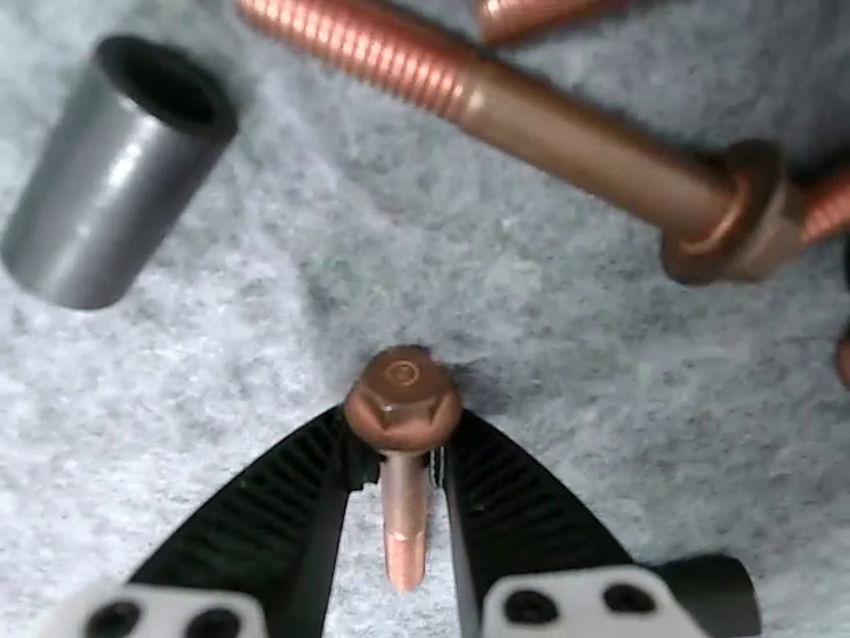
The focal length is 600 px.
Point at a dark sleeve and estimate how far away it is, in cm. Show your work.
Pixel: (117, 172)
Edges: (43, 299), (186, 56)
Span in the image = √((186 - 43)² + (299 - 56)²) = 282 px
Real span ≈ 4.6 cm
Distance from the camera = focal length × real span / span in the image = 600 × 4.6 / 282 = 9.8 cm
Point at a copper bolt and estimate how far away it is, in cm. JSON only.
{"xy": [405, 400], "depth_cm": 11.1}
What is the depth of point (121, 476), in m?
0.15
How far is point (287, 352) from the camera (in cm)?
13.0
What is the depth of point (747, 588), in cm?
15.2
